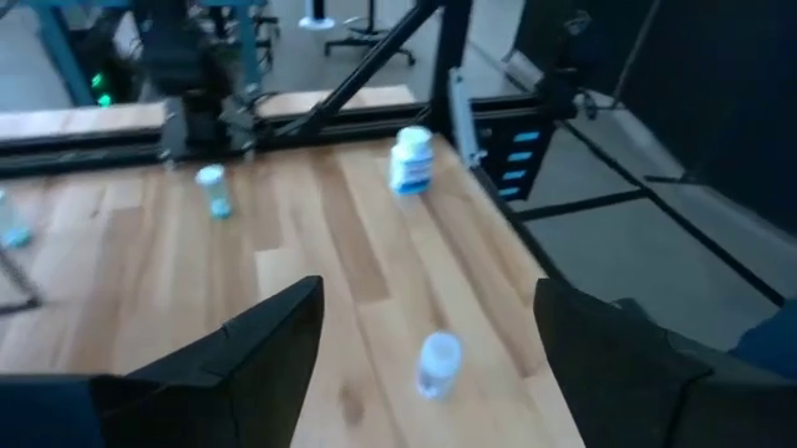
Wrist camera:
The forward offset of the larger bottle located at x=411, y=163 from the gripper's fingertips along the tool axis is 0.42 m.
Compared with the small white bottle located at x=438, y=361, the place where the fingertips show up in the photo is higher.
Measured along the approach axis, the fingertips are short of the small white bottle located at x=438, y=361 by 0.17 m.
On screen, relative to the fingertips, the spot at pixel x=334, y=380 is lower.
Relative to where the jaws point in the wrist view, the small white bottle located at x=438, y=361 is 0.15 m down.
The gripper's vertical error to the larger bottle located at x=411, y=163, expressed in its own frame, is 0.04 m down.
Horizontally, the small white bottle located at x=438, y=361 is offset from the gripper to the right.
